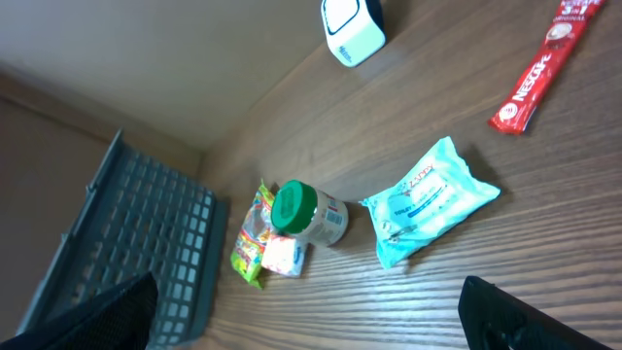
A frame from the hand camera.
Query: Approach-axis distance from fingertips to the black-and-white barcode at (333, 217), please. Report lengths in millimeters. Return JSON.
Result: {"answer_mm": 258}
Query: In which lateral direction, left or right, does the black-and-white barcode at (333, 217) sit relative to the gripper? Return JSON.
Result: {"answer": "right"}
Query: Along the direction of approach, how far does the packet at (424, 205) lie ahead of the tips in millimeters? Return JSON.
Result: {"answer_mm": 196}
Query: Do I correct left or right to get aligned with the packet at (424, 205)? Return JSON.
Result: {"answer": "right"}
